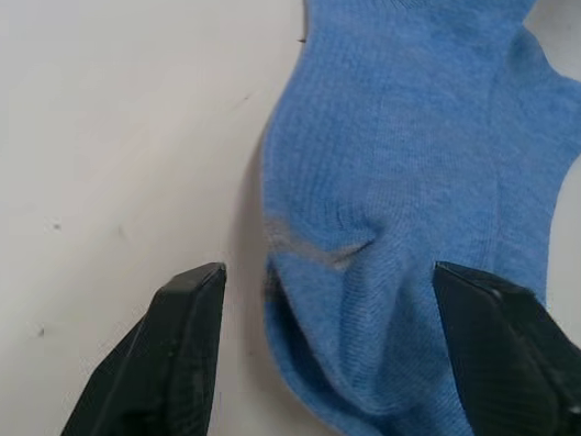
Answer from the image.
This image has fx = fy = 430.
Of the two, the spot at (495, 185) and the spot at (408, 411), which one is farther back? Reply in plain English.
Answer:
Seen from the camera, of the spot at (495, 185) and the spot at (408, 411) the further one is the spot at (495, 185).
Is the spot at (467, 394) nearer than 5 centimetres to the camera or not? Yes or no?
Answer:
no
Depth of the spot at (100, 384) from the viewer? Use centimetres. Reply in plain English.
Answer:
The camera is separated from the spot at (100, 384) by 6.1 centimetres.
